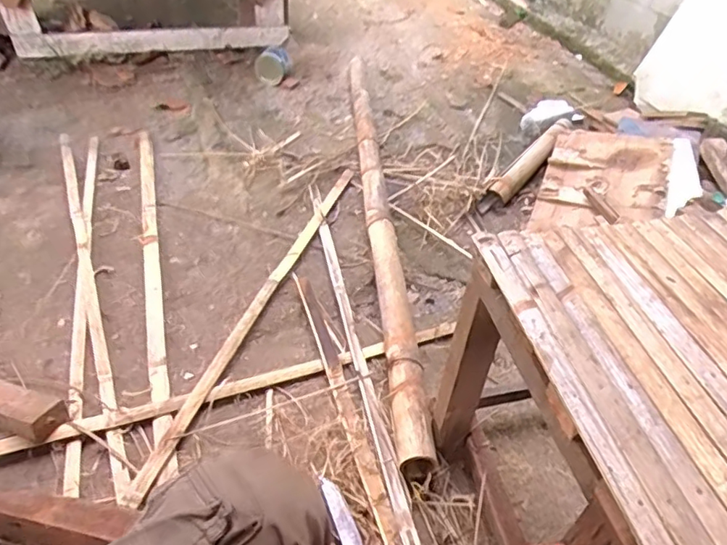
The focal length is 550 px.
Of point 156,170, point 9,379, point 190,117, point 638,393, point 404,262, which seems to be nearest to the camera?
point 638,393

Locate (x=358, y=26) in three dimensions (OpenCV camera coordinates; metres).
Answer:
(-0.021, -1.122, 2.517)

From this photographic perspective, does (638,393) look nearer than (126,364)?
Yes

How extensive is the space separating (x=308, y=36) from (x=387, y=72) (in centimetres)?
62.3

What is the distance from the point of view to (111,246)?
1331 millimetres

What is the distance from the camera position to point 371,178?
1.471 meters

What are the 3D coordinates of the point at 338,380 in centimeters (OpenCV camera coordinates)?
(-4.6, 20.0, 102.6)

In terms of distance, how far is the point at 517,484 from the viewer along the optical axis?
3.006 ft

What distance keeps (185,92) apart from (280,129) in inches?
22.49

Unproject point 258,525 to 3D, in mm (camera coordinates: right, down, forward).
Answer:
(-65, 156, 344)

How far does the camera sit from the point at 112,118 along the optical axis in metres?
1.878

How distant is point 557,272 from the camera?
0.649m

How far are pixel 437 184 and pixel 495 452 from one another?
80.5 cm

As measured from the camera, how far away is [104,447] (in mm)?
928

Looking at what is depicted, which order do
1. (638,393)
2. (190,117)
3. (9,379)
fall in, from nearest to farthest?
(638,393) < (9,379) < (190,117)

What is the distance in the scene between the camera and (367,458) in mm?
922

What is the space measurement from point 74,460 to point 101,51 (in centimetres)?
173.9

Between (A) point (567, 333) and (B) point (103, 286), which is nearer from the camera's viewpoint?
(A) point (567, 333)

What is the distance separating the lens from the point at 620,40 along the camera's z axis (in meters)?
2.247

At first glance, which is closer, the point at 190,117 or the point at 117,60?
the point at 190,117

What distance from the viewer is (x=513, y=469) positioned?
0.941 metres

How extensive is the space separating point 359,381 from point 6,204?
3.545 ft

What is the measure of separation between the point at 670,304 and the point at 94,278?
1.136 metres
